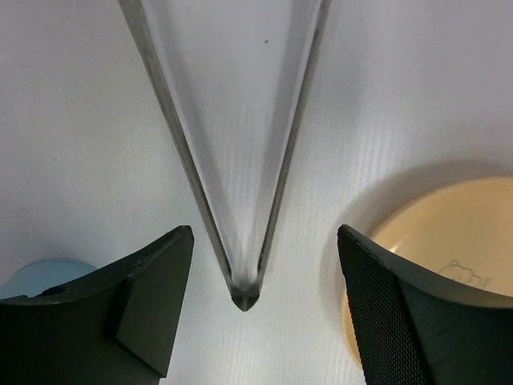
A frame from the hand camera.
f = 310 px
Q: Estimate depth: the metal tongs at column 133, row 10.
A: 7.6 inches
